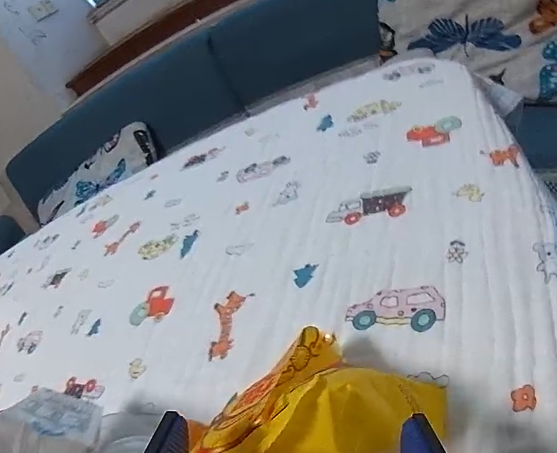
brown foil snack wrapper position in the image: not visible
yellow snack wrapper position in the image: (x=325, y=427)
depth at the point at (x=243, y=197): 369 millimeters
